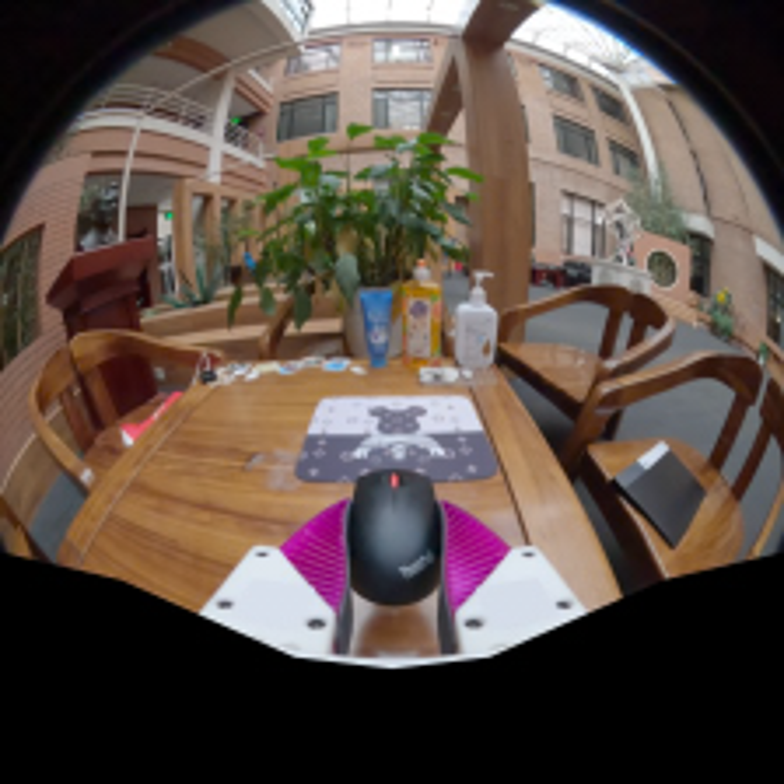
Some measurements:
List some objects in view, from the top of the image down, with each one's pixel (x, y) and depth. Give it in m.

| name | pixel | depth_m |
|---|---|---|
| white sculpture | [621, 215] | 3.783 |
| blue tube | [376, 306] | 0.605 |
| white pump bottle | [474, 320] | 0.596 |
| wooden chair | [323, 334] | 1.659 |
| wooden chair | [561, 376] | 0.987 |
| gray mouse pad | [442, 439] | 0.419 |

